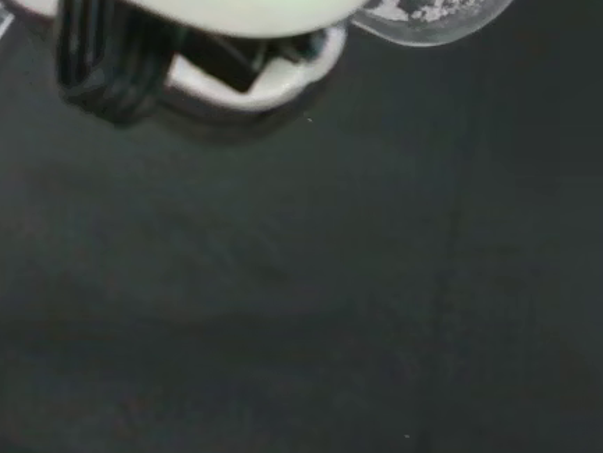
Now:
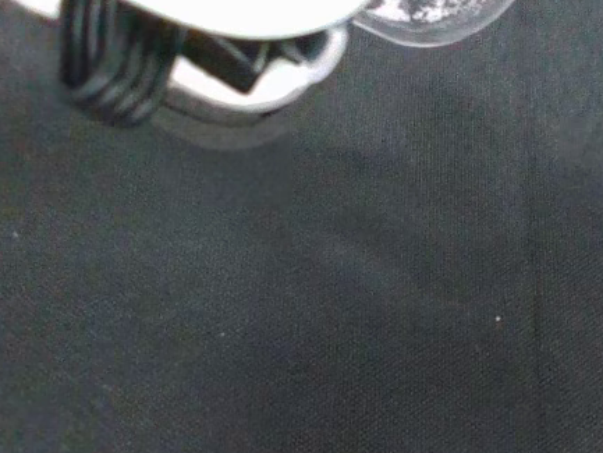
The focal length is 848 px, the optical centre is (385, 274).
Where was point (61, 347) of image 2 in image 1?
[241, 405]
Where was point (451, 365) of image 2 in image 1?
[393, 446]
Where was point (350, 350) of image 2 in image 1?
[352, 430]
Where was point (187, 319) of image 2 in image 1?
[289, 404]
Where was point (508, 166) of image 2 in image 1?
[433, 365]
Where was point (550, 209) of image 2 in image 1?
[448, 388]
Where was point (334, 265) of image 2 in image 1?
[351, 393]
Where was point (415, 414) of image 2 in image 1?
out of view
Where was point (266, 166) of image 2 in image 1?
[330, 346]
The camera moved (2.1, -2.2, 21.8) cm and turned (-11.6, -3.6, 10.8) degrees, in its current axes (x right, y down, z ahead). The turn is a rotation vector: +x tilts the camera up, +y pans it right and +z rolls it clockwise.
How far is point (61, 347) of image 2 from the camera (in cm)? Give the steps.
Same point in image 1: (241, 405)
Lens distortion: small
Corrected for the turn = (241, 405) rotated by (11.6, 3.6, -10.8) degrees = (307, 252)
Disparity in x = 307 − 61 = 246 px
Pixels from centre = 307 − 385 = -78 px
Depth = (focal length × move right − pixels from centre × move ahead) ÷ disparity = (848 × 2.1 − (-78) × 21.8) ÷ 246 = (1780.8 − (-1700.4)) ÷ 246 = 3481.2 ÷ 246 = 14.2 cm
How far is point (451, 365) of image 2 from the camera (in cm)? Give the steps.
Same point in image 1: (393, 446)
Lens distortion: small
Corrected for the turn = (393, 446) rotated by (11.6, 3.6, -10.8) degrees = (461, 264)
Disparity in y = 264 − 365 = -101 px
Pixels from centre = 264 − 274 = -10 px
Depth = (focal length × move down − pixels from centre × move ahead) ÷ disparity = (848 × (-2.2) − (-10) × 21.8) ÷ (-101) = (-1865.6 − (-218)) ÷ (-101) = -1647.6 ÷ (-101) = 16.3 cm
